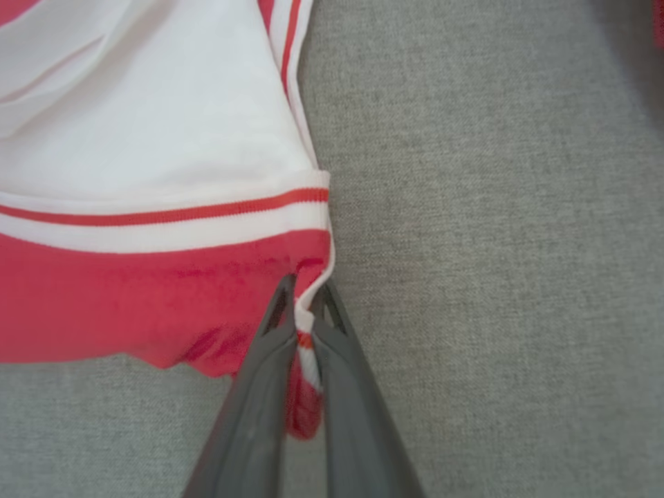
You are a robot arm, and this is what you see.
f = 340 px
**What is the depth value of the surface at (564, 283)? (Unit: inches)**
Roughly 4.1 in

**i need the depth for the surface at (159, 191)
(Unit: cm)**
Roughly 11.7 cm

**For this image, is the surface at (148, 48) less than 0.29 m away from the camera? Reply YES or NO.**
YES

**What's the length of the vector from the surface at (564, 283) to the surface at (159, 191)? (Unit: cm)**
Roughly 13.5 cm

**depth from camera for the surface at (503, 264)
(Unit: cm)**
Roughly 10.6 cm

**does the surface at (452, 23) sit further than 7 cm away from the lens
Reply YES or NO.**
YES

